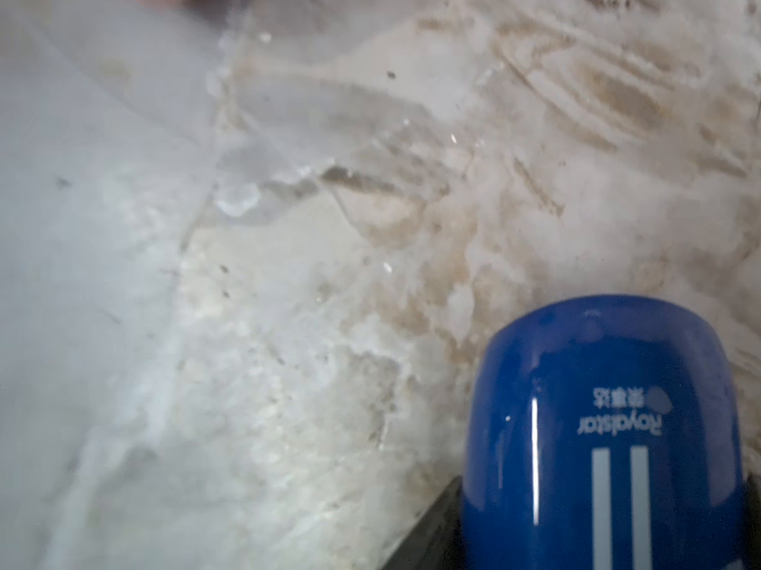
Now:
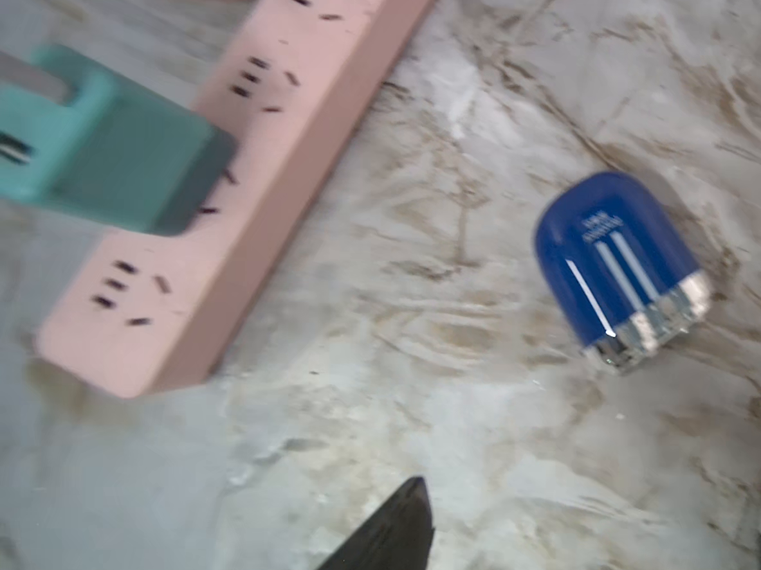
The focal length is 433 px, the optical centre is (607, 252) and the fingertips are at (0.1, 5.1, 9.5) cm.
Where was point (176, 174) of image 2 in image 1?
out of view
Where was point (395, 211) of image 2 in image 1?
out of view
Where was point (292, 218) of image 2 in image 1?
out of view
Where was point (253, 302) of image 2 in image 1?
out of view
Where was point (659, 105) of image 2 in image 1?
out of view
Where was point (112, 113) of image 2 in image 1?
out of view
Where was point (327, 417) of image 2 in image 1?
[404, 150]
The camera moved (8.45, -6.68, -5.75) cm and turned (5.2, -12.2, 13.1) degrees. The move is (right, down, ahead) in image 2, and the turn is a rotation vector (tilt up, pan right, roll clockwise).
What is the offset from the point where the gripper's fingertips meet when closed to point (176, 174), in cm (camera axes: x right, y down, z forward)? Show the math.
Same point in image 1: out of view, so can't triangulate
Estimated depth: about 14.7 cm
Right of the camera: about -14.7 cm
Down from the camera: about -2.5 cm
From the fingertips = (right, down, depth) - fingertips = (-14.7, -2.5, 14.7) - (0.1, 5.1, 9.5) = (-14.8, -7.6, 5.2) cm
Would closing now pinch that exact spot? no
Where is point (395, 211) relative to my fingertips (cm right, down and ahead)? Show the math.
Same point in image 1: out of view, so can't triangulate
Estimated depth: about 19.2 cm
Right of the camera = (x - centre x) * depth / focal length = (395 - 607) * 19.2 / 433 = -9.4 cm
Down from the camera = (y - centre y) * depth / focal length = (211 - 252) * 19.2 / 433 = -1.8 cm
From the fingertips = (right, down, depth) - fingertips = (-9.4, -1.8, 19.2) - (0.1, 5.1, 9.5) = (-9.5, -6.9, 9.7) cm
Would closing now pinch that exact spot? no
